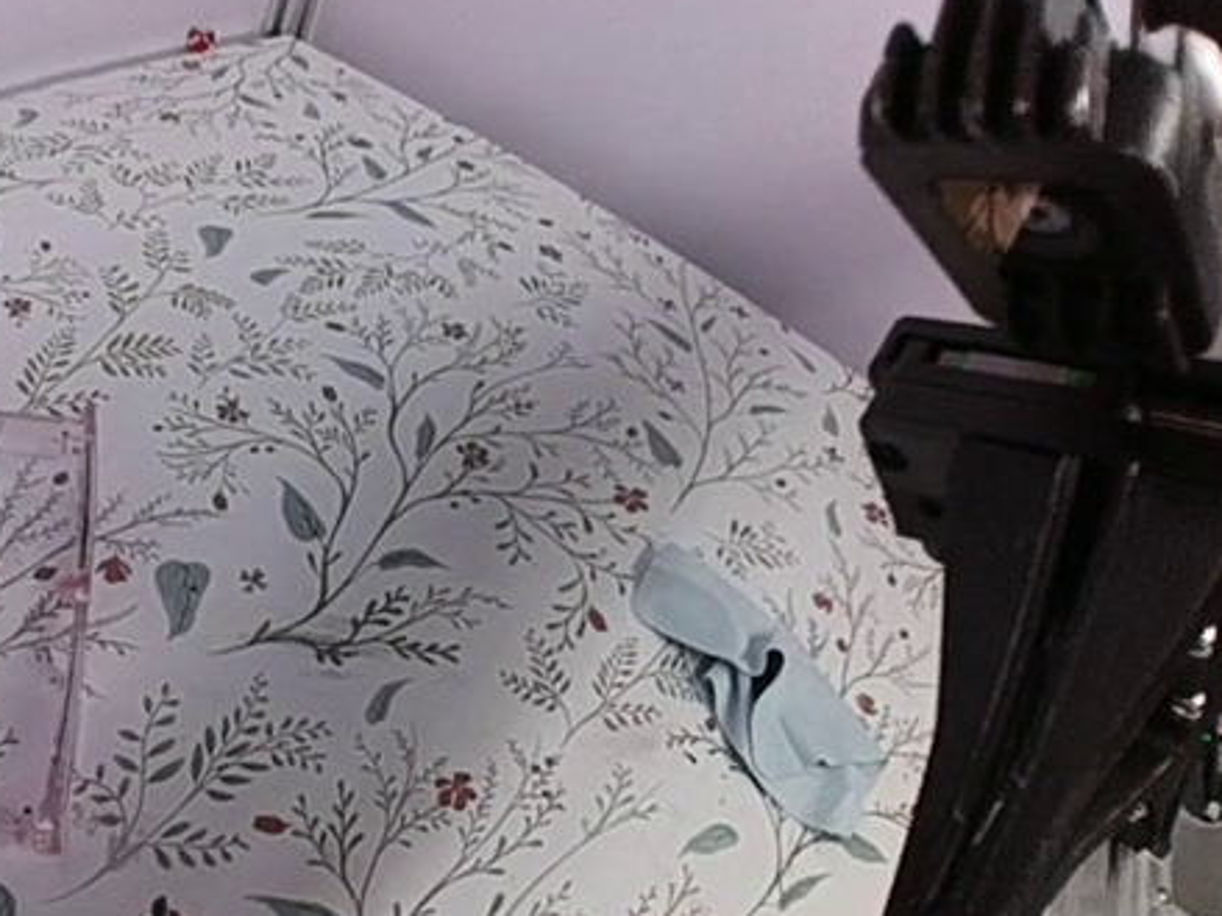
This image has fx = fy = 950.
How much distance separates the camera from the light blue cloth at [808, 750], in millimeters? 359 millimeters
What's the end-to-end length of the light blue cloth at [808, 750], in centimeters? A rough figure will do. 14 centimeters
